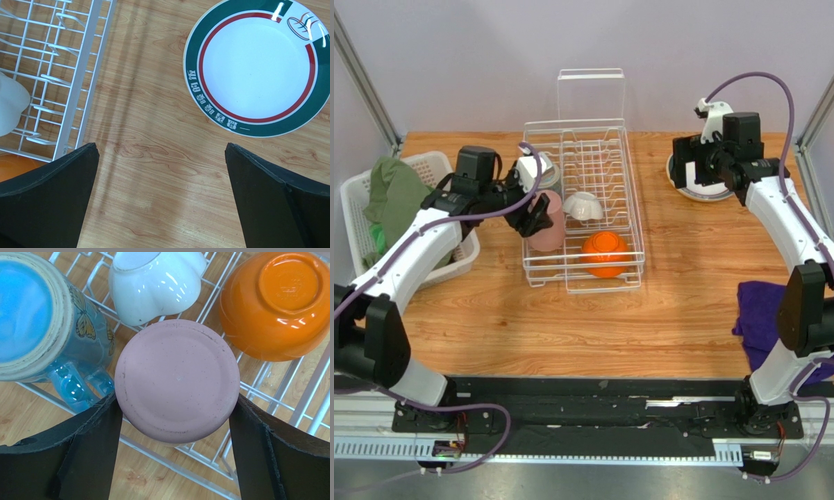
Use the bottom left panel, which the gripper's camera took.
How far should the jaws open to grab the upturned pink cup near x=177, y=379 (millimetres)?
63 mm.
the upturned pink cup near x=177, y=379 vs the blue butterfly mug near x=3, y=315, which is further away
The blue butterfly mug.
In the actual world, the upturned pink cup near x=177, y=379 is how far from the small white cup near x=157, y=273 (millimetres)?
111 mm.
